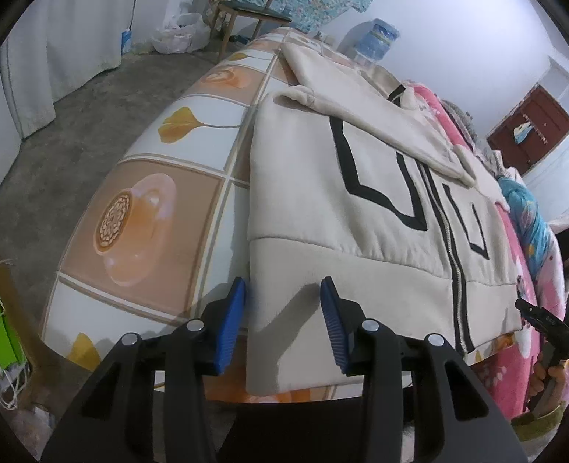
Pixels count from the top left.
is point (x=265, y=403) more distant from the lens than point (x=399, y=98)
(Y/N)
N
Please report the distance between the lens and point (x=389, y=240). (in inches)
7 inches
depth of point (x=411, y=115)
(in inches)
15 inches
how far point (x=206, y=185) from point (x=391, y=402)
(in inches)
6 inches
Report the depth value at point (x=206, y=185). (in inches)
6 inches
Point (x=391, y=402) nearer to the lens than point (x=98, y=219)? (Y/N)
Y
